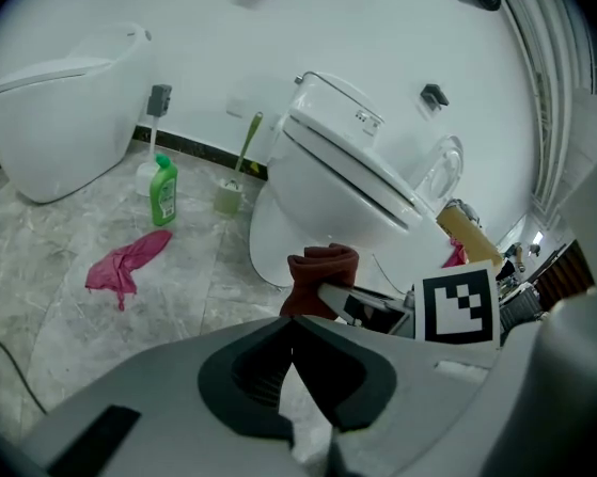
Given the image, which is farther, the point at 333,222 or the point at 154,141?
the point at 154,141

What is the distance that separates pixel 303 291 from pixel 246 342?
0.497 ft

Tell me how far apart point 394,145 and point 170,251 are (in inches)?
52.16

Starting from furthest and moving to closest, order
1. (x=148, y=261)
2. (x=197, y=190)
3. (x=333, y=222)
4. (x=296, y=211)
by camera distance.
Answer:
(x=197, y=190) > (x=148, y=261) > (x=296, y=211) > (x=333, y=222)

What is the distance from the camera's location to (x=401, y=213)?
186 millimetres

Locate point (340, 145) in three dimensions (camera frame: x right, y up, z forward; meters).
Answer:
(0.051, 0.112, 0.175)

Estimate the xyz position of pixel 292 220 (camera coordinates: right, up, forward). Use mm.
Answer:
(-12, 33, 294)

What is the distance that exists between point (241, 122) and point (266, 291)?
0.862 metres

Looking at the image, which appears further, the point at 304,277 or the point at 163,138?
the point at 163,138

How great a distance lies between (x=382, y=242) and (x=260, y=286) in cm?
38.4

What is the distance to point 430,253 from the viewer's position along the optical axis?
69.5 cm

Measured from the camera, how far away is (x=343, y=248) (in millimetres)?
193

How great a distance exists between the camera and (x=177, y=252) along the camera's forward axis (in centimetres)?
40.5

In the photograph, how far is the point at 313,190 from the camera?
0.719 ft

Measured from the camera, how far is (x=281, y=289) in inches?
20.07

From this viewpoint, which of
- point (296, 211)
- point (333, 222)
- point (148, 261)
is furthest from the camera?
point (148, 261)

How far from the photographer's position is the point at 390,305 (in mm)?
124

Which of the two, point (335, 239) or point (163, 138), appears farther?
point (163, 138)

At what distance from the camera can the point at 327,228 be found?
0.239 m

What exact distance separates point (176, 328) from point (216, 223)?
379 millimetres

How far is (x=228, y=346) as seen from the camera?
0.215 ft

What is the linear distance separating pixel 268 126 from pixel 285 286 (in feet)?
2.709

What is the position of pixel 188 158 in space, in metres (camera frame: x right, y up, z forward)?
(-0.631, 0.461, 0.752)
